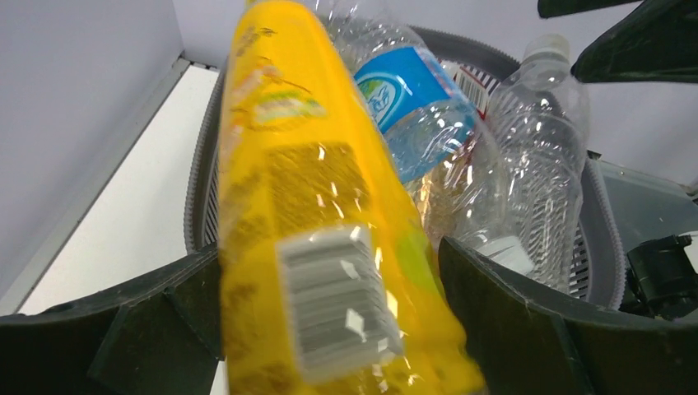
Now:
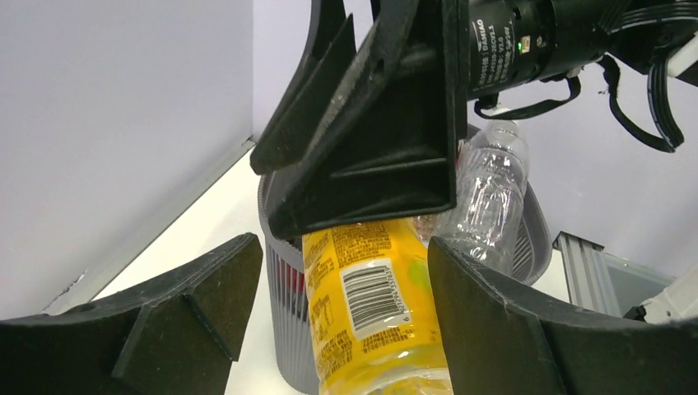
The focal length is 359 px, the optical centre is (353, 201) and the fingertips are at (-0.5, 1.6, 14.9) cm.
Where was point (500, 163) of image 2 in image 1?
[546, 137]
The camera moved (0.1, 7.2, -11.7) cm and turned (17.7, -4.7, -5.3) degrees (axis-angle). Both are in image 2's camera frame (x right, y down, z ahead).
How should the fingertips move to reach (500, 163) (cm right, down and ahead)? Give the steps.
In image 1: (546, 137)
Lens distortion: small
With the camera's turn undone = (546, 137) rotated by (-17.7, 4.7, 5.3) degrees = (586, 269)
Parallax in y = 269 - 163 = 106 px
Pixels from centre = 269 - 201 = 68 px
Depth = (focal length * move down - pixels from centre * move ahead) / parallax = (359 * 7.2 - 68 * (-11.7)) / 106 = (2584.8 - (-795.6)) / 106 = 3380.4 / 106 = 31.9 cm
Right of the camera = (x - centre x) * depth / focal length = (500 - 353) * 31.9 / 359 = 13.1 cm
Down from the camera = (y - centre y) * depth / focal length = (163 - 201) * 31.9 / 359 = -3.4 cm
From the fingertips = (right, down, depth) - fingertips = (13.1, -3.4, 31.9) - (-0.5, 1.6, 14.9) = (13.6, -5.0, 17.0) cm
Would closing now pinch that exact spot? no
